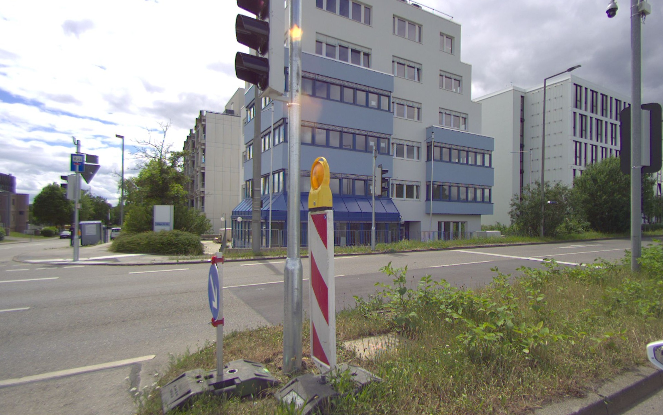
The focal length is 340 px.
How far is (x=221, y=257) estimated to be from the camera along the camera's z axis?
11800mm

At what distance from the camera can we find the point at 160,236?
609 inches

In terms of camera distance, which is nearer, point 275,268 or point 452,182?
point 275,268

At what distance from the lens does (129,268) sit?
9679mm

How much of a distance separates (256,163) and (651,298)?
38.3 ft

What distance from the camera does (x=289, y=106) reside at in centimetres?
276

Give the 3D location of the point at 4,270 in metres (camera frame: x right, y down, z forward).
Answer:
(-9.04, 1.59, 9.33)

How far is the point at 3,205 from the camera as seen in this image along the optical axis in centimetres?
5977

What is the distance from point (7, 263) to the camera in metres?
11.5

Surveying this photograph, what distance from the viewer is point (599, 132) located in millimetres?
47173

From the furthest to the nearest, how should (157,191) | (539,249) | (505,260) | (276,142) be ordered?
(276,142)
(157,191)
(539,249)
(505,260)

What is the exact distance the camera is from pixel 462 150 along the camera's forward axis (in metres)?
39.7

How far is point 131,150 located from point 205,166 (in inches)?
1306

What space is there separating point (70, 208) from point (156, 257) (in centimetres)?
8567

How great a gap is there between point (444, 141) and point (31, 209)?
85815 mm

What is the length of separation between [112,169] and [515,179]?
47.3 m

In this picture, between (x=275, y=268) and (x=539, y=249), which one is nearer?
(x=275, y=268)

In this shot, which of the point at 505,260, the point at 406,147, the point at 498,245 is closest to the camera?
the point at 505,260

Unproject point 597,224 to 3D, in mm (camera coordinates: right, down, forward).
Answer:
(20508, 1122, 26438)

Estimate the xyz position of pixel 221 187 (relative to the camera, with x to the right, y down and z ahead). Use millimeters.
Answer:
(-17446, -3277, 52578)

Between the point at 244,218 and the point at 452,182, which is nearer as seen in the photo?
the point at 244,218

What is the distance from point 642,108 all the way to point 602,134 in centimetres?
5198

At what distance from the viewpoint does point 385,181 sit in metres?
29.9
